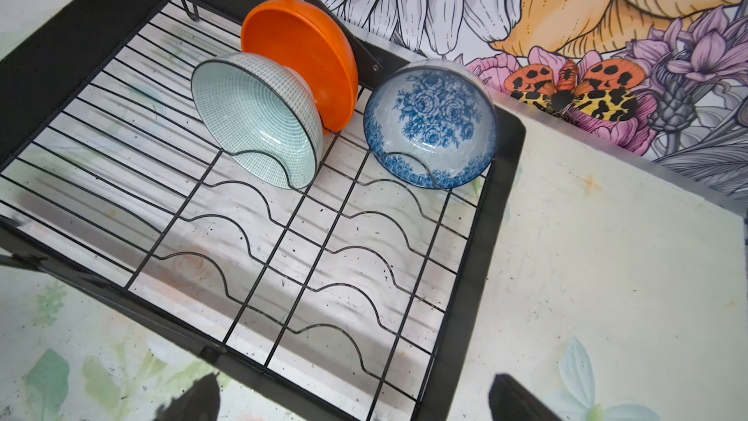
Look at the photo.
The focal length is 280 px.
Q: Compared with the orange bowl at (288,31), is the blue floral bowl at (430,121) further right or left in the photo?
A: Right
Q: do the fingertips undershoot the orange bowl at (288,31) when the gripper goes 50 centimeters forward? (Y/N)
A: N
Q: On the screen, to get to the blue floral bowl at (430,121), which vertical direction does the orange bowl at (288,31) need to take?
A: Down
